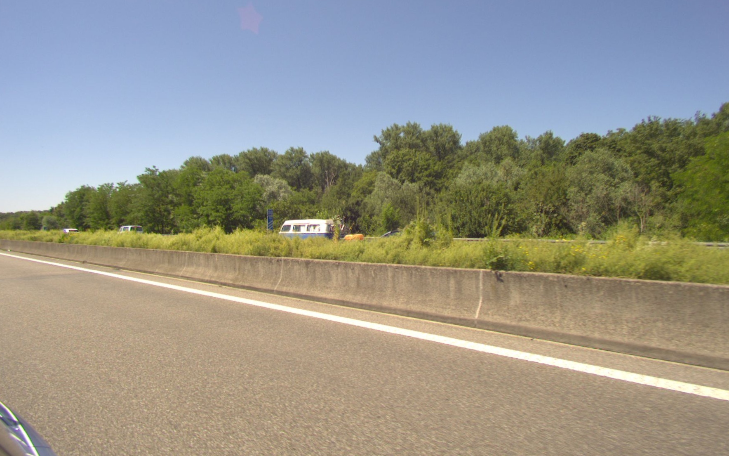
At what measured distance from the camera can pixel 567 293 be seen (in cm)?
586

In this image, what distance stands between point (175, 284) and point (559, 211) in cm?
3982

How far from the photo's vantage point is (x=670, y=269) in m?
5.37

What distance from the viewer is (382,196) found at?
67542 millimetres

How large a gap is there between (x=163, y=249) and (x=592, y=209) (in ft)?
128

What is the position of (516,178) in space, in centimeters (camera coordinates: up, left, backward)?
(668, -2077, -5753)

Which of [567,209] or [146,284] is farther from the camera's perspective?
[567,209]

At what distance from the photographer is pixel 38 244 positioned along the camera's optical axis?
2585cm

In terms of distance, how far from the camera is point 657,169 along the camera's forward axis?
183 feet

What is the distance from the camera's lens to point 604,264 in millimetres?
5713

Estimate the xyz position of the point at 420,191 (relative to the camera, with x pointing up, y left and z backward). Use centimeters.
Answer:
(512, -807, -6009)

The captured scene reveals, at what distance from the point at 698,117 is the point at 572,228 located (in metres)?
34.5

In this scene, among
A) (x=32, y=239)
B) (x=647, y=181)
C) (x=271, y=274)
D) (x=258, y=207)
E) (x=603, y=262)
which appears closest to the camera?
(x=603, y=262)

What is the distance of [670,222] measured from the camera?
39.7 metres

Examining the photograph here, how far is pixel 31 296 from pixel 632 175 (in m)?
45.8

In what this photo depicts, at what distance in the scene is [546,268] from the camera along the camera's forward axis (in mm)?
6396

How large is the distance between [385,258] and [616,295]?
3.98m

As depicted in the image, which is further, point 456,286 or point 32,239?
point 32,239

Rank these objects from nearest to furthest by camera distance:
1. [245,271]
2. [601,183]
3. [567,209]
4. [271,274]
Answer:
[271,274]
[245,271]
[601,183]
[567,209]

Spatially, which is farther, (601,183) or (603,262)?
(601,183)

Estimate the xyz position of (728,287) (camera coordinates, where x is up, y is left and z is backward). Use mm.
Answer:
(-660, -4188, -4934)

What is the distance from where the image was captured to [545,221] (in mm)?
41198

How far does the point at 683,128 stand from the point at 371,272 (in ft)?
211
